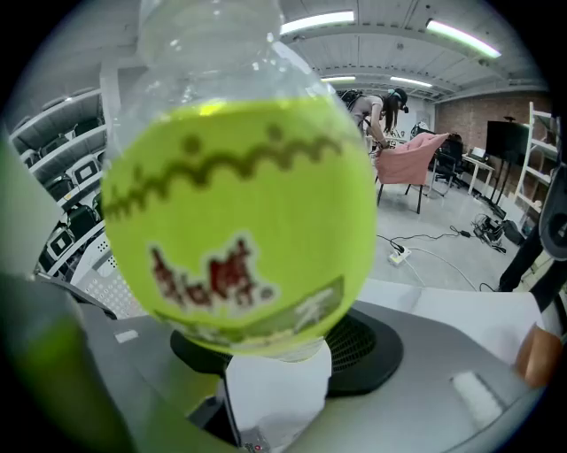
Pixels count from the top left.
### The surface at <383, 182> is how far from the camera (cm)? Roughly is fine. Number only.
119

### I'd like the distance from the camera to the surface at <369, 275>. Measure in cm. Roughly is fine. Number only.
68

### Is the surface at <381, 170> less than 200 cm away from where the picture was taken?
Yes.

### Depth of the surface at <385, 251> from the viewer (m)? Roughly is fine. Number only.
0.79

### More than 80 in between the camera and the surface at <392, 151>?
No.

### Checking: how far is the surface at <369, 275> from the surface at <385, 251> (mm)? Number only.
261

